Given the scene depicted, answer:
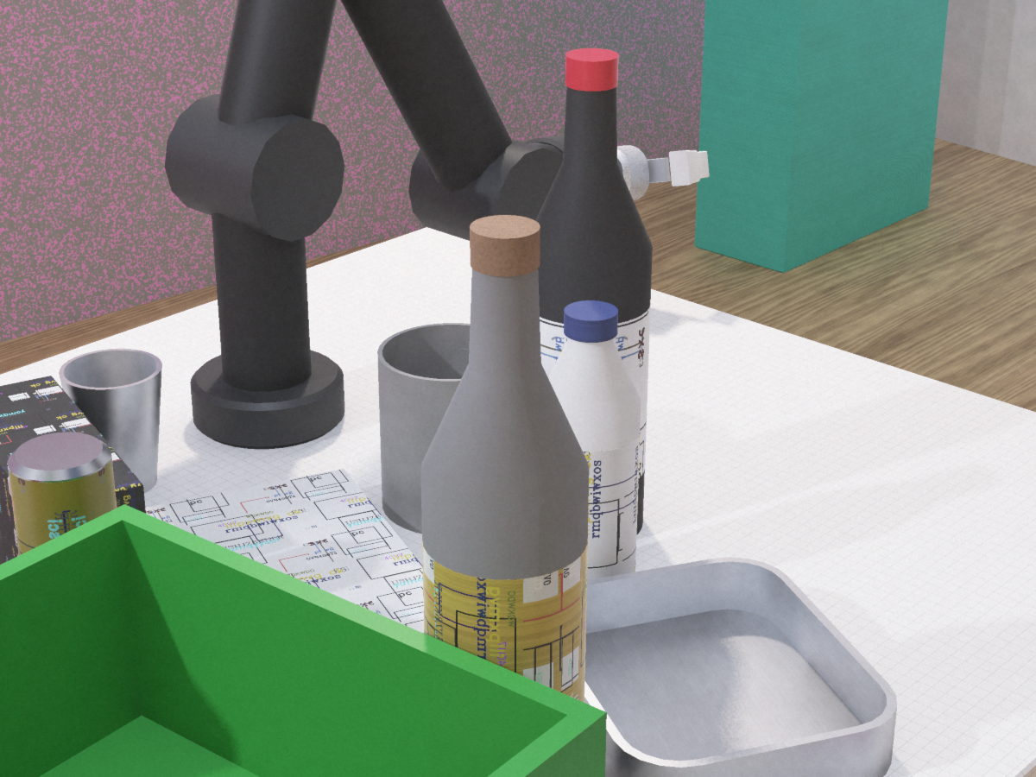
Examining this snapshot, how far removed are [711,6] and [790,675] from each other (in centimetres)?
309.3

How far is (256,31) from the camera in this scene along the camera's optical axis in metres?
1.192

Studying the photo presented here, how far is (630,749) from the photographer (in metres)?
0.895

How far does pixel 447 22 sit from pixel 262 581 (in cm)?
53.0

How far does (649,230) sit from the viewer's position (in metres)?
4.277

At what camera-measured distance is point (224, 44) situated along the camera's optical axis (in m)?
3.782

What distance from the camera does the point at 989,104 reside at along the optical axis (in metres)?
4.790

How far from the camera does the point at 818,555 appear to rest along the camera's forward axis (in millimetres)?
1137

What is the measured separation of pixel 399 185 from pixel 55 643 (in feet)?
10.948

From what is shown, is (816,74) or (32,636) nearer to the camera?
(32,636)

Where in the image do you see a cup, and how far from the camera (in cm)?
[121, 405], 116.8 cm

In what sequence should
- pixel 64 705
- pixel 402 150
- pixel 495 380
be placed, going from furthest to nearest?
pixel 402 150
pixel 64 705
pixel 495 380

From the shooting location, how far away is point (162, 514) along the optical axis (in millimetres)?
1141

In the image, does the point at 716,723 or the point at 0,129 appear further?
the point at 0,129

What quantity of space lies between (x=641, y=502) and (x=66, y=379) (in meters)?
0.371

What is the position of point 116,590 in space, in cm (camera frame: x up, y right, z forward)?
(-10.2, -20.3, 93.7)

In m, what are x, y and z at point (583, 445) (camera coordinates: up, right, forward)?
(-0.032, 0.036, 1.025)

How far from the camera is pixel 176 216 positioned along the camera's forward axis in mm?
3842
